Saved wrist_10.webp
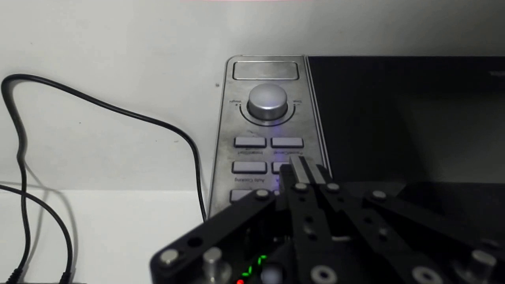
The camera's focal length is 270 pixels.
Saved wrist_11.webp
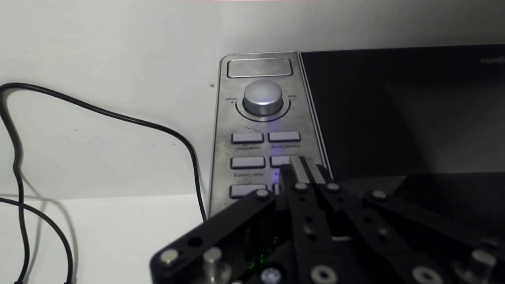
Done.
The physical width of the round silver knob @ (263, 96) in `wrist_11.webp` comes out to 3.0 centimetres.
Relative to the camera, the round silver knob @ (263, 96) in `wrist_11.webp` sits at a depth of 21.0 centimetres.
